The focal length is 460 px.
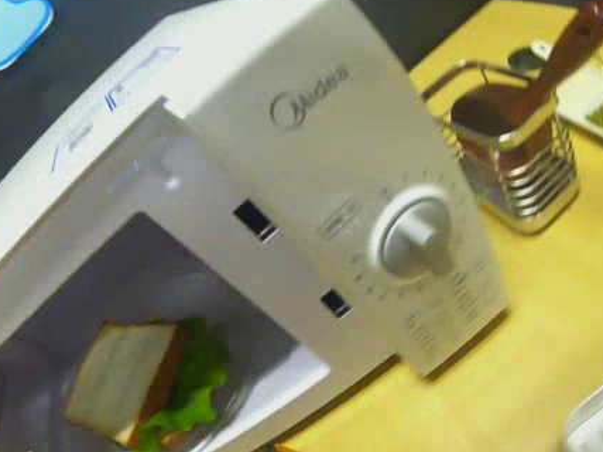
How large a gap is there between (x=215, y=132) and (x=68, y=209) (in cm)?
6.0

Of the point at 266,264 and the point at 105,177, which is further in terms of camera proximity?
the point at 266,264

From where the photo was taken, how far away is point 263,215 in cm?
17.6

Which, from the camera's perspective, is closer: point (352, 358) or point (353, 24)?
point (353, 24)

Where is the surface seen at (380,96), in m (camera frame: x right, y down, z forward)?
(0.031, -0.051, 0.155)

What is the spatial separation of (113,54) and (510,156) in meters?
0.379

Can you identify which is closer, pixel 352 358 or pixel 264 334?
pixel 352 358

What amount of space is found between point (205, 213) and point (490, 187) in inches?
9.47

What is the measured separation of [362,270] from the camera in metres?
0.193

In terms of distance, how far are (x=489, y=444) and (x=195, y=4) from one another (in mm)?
500

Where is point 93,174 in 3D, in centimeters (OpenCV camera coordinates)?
(-6.8, -2.1, 13.9)

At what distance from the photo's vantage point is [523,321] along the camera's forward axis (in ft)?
0.897

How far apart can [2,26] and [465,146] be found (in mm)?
444

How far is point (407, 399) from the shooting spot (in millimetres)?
282

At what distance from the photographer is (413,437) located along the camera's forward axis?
26.0 cm

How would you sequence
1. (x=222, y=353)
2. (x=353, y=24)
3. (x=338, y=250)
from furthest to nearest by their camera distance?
(x=222, y=353) → (x=338, y=250) → (x=353, y=24)

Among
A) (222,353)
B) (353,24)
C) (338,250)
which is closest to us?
(353,24)

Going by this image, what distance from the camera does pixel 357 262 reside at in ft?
0.618

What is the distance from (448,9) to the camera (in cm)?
52.2

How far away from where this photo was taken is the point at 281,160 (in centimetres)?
14.9

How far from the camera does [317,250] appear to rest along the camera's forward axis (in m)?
0.178

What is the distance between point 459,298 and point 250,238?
127 millimetres

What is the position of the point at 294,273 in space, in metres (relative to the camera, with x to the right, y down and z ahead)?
(-0.003, 0.024, 0.202)
